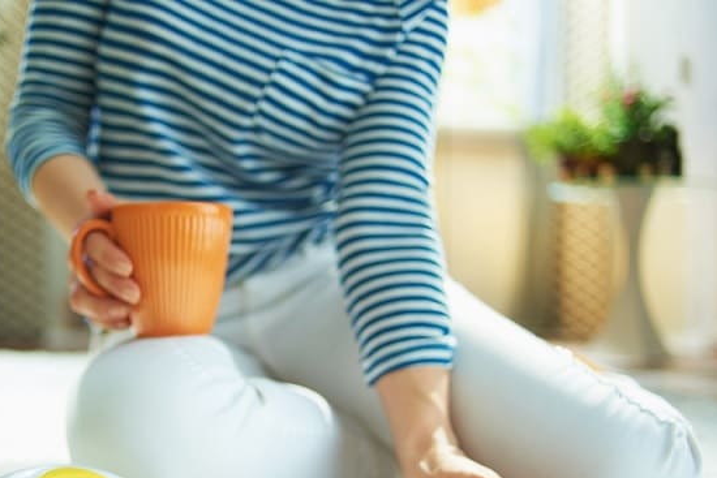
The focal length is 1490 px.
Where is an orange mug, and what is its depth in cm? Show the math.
Location: (167, 262)
Edges: (110, 214), (218, 304)
Span in the image = √((218 - 110)² + (304 - 214)²) = 141 px
Actual span ≈ 10.3 cm
Depth = focal length · actual span / span in the image = 1490 · 10.3 / 141 = 108.8 cm
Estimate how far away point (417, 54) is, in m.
1.232
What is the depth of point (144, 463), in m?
1.073
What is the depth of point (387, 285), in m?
1.141
